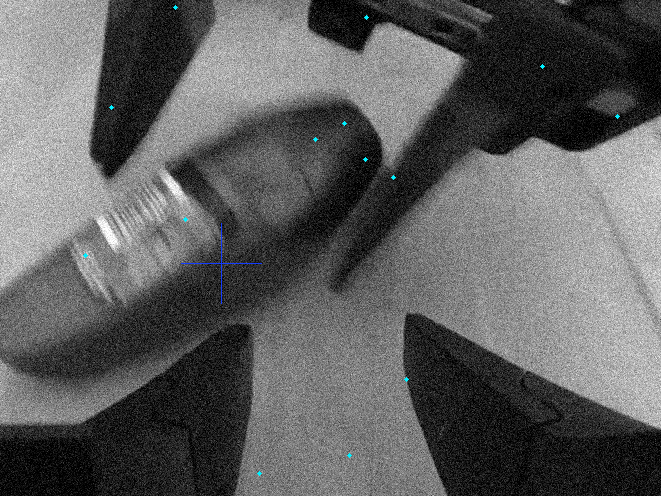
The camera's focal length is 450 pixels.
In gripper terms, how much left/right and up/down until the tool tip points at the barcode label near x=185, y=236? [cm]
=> left: 3 centimeters, up: 2 centimeters
